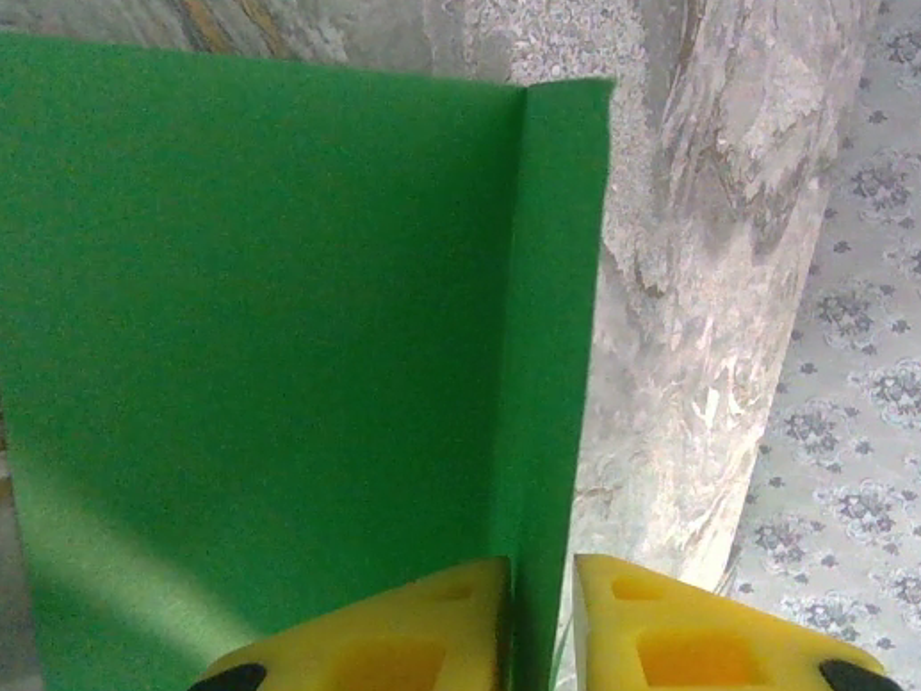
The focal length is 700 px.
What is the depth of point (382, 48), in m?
0.104
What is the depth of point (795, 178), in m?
0.415
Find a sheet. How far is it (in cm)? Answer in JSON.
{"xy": [253, 348], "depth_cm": 9.4}
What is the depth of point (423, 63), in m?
0.113
